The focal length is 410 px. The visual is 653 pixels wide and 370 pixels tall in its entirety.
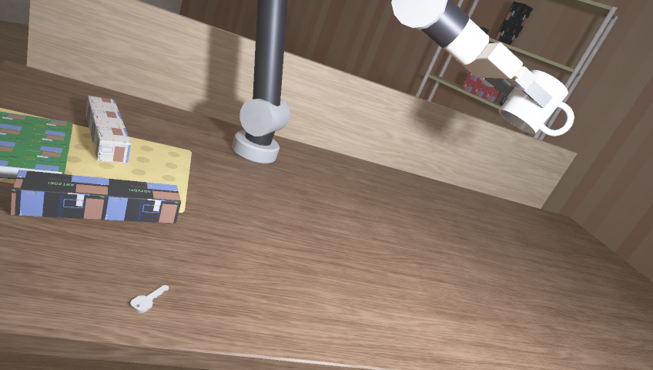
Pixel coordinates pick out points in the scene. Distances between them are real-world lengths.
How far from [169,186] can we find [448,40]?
1.564 feet

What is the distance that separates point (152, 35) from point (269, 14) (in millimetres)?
408

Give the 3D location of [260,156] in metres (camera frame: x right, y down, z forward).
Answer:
(-0.140, -0.060, 0.866)

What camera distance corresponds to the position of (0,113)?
0.644 meters

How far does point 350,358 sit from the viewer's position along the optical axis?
1.591ft

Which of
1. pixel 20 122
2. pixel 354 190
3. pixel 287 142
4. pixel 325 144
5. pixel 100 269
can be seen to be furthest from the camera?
pixel 325 144

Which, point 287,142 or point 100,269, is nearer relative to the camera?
point 100,269

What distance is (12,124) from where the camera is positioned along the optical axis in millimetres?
629

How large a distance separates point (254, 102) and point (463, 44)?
41.3cm

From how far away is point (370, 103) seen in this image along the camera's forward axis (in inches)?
47.63

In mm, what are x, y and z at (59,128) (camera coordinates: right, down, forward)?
(-438, -93, 669)

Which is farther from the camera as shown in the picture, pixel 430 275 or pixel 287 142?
pixel 287 142

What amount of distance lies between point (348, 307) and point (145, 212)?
1.014 feet

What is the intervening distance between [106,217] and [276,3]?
0.497m

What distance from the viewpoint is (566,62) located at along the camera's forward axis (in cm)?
223.8

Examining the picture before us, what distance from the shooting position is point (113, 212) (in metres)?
0.541

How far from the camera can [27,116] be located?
2.180ft

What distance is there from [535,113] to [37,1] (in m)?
1.096

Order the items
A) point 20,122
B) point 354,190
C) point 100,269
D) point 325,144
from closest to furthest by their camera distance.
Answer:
point 100,269 < point 20,122 < point 354,190 < point 325,144

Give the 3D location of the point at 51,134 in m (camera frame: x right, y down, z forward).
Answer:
(-0.434, -0.080, 0.644)

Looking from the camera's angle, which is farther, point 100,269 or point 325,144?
point 325,144

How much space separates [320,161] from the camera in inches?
40.06

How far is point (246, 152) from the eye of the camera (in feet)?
2.823
